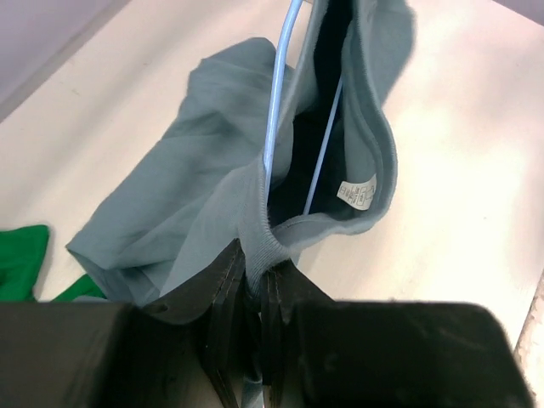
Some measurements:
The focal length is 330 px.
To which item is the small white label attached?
The grey-blue fabric
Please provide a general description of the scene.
A black gripper at the bottom of the view is at a gathered piece of grey-blue fabric, part of which rises towards the camera and part of which spreads over a pale surface. Light blue edges or strips run along the raised fabric, and a small white label is visible on it. Some bright green material lies at the left.
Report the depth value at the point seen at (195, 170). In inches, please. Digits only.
15.7
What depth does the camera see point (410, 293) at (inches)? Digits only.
15.9
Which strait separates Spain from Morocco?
The Strait of Gibraltar
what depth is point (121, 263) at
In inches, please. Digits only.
13.8
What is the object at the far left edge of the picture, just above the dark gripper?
It is a piece of bright green material that appears to be cloth.
